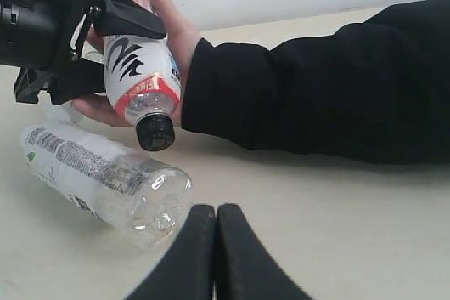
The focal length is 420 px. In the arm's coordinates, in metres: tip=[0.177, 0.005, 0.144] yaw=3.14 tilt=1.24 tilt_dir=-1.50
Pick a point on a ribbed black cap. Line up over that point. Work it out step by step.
Ribbed black cap: at (154, 133)
Going straight down, the gripper lands: below the image
Offset right in the image ≈ -0.052 m
Offset up in the image ≈ 0.137 m
Image right, in the arm's axes = (cos(yaw), sin(yaw)) = (cos(3.14), sin(3.14)) = (-1.000, 0.002)
Image up, in the arm's axes = (-sin(yaw), cos(yaw)) = (-0.002, -1.000)
Move = offset right × image right + offset up × image up = -0.052 × (-1.000, 0.002) + 0.137 × (-0.002, -1.000) = (0.052, -0.137) m
Target = tip + move = (0.177, 0.005) + (0.052, -0.137) = (0.229, -0.132) m
Distance to move = √(0.052² + (-0.137)²) = 0.147 m
Lined up before moving (within 0.02 m)? 0.147 ≥ 0.02, so no
